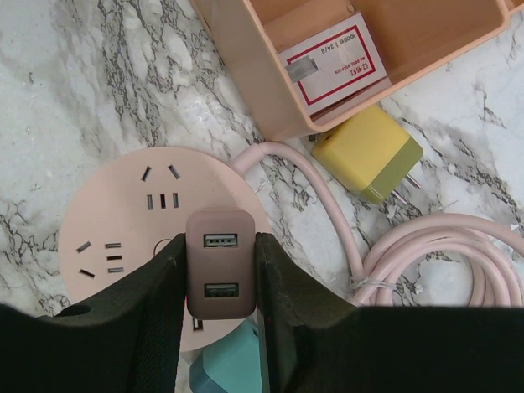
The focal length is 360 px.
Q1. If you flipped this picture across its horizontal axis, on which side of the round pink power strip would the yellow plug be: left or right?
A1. Right

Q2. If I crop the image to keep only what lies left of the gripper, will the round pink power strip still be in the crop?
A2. Yes

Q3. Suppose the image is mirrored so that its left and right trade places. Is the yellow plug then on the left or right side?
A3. Left

